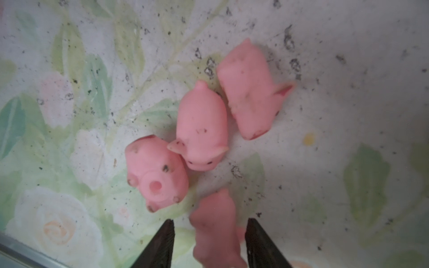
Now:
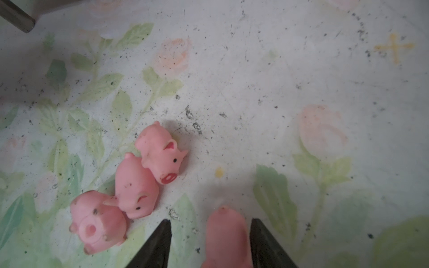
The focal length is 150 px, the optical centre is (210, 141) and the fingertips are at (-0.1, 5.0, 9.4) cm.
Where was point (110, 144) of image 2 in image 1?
[155, 56]
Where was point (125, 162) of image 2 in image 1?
[196, 95]
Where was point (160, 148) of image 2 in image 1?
[268, 91]
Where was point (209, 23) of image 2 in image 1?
out of view
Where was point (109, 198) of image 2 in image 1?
[173, 143]
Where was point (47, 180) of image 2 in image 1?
[54, 84]
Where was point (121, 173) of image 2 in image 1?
[191, 111]
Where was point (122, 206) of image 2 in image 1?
[192, 157]
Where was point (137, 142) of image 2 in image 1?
[222, 68]
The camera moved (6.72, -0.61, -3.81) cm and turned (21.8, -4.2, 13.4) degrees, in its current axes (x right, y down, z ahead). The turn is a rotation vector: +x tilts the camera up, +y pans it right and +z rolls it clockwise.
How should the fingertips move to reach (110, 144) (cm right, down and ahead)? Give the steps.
In image 1: (155, 56)
Lens distortion: small
Without the rotation = (155, 56) rotated by (-21.8, 4.2, -13.4) degrees = (163, 133)
Disparity in x = 163 - 110 = 53 px
Pixels from centre = 163 - 210 = -47 px
Depth = (focal length * move right - pixels from centre * move ahead) / disparity = (150 * 6.72 - (-47) * (-3.81)) / 53 = (1008 - 179.07) / 53 = 828.93 / 53 = 15.6 cm
Right of the camera = (x - centre x) * depth / focal length = (110 - 210) * 15.6 / 150 = -10.4 cm
Down from the camera = (y - centre y) * depth / focal length = (144 - 141) * 15.6 / 150 = 0.3 cm
From the fingertips = (right, down, depth) - fingertips = (-10.4, 0.3, 15.6) - (-0.1, 5.0, 9.4) = (-10.3, -4.7, 6.2) cm
Would the fingertips close on that exact spot? no
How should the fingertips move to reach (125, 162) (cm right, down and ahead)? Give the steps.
In image 1: (196, 95)
Lens distortion: small
Without the rotation = (196, 95) rotated by (-21.8, 4.2, -13.4) degrees = (204, 156)
Disparity in x = 204 - 125 = 79 px
Pixels from centre = 204 - 210 = -6 px
Depth = (focal length * move right - pixels from centre * move ahead) / disparity = (150 * 6.72 - (-6) * (-3.81)) / 79 = (1008 - 22.86) / 79 = 985.14 / 79 = 12.5 cm
Right of the camera ≈ -7.1 cm
Down from the camera ≈ 1.6 cm
From the fingertips = (right, down, depth) - fingertips = (-7.1, 1.6, 12.5) - (-0.1, 5.0, 9.4) = (-7.0, -3.4, 3.1) cm
Would the fingertips close on that exact spot? no
